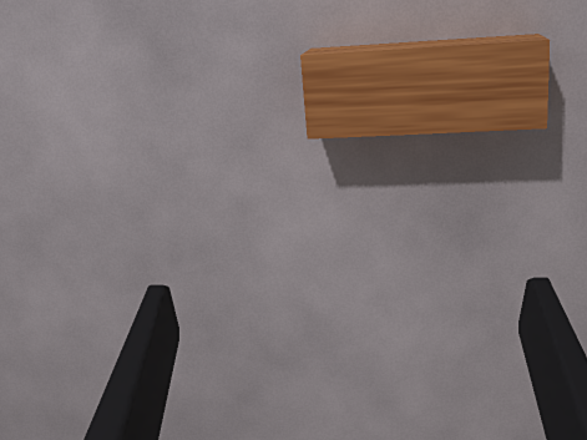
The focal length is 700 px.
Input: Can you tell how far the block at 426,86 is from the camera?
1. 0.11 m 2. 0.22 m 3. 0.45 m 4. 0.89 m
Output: 2.
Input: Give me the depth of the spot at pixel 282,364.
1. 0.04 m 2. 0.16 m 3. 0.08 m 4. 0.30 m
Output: 4.
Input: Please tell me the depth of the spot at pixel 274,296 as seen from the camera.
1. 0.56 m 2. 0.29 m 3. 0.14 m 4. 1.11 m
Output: 2.
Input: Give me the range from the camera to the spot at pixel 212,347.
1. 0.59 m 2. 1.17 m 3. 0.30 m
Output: 3.
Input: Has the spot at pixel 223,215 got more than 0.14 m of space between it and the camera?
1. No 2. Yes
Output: 2.
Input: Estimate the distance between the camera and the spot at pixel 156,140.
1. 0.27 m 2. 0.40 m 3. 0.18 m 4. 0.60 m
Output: 1.
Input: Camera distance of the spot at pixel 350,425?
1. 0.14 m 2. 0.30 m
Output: 2.
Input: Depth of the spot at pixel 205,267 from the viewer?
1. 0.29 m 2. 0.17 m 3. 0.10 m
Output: 1.
